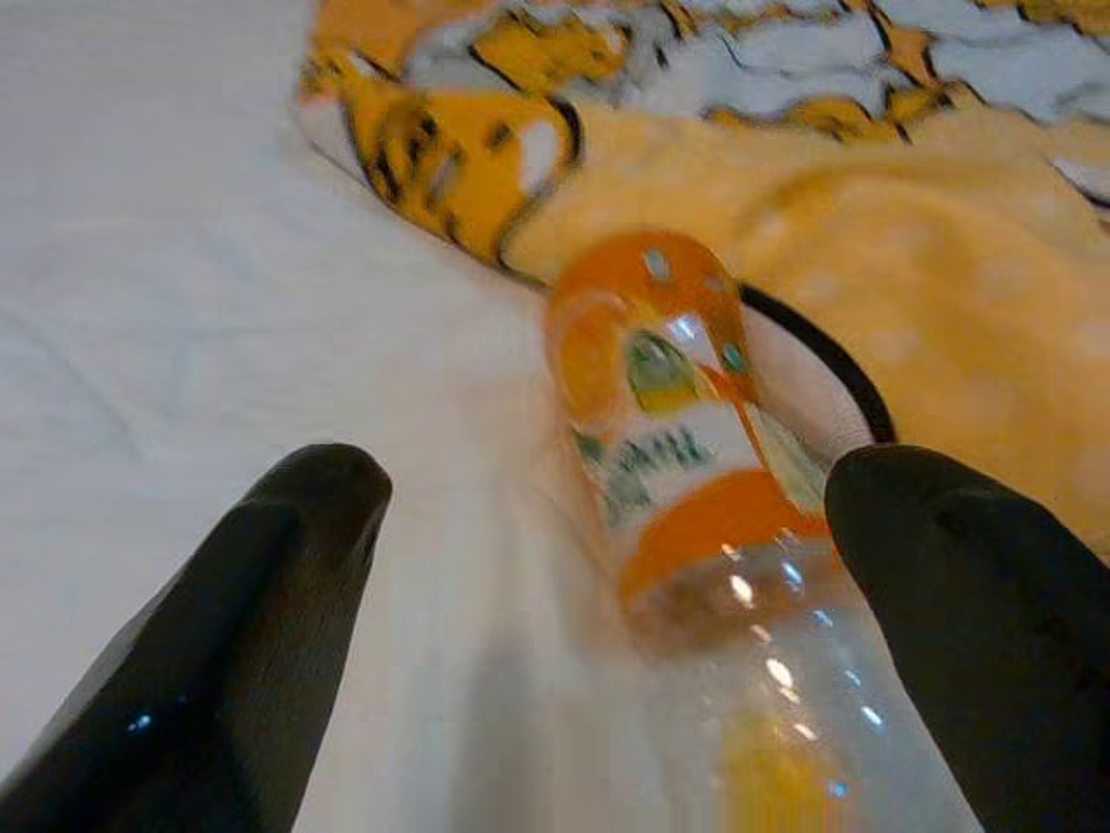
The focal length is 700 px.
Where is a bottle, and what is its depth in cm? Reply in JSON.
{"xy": [642, 328], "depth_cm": 16.8}
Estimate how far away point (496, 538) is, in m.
0.188
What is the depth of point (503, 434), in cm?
21.4
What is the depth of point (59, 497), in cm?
20.2
